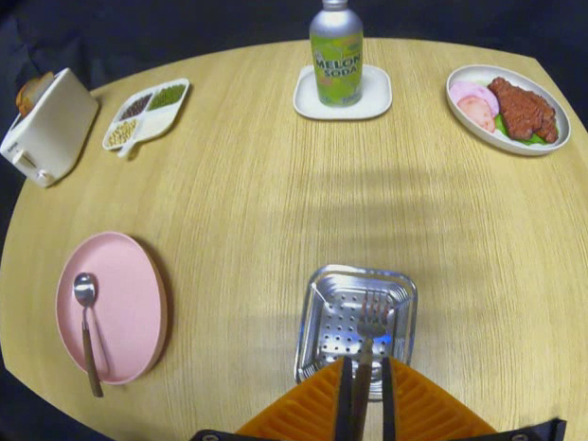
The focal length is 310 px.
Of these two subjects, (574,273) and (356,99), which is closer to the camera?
(574,273)

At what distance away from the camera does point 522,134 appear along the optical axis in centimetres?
32.2

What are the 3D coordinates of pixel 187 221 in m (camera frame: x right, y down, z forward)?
(-0.137, 0.000, 0.383)

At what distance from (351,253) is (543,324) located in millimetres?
235

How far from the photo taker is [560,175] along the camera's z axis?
30.0 centimetres

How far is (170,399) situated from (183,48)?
84.5cm

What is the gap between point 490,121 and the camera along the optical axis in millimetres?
351

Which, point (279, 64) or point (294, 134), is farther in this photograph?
point (279, 64)

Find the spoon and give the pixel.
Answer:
[86, 326]

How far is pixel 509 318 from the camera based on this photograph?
0.249 meters

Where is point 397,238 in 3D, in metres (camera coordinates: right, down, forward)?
(0.109, 0.021, 0.316)

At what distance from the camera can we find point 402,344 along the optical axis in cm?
25.5

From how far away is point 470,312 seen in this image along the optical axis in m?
0.264

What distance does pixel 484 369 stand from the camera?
234 mm

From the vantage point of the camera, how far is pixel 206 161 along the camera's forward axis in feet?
1.388

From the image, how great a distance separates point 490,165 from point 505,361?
0.274 meters

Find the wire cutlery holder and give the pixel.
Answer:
(355,330)

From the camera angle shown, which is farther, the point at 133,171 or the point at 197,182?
the point at 133,171

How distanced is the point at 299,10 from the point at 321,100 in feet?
1.171

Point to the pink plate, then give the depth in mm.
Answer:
(121, 302), 341 mm
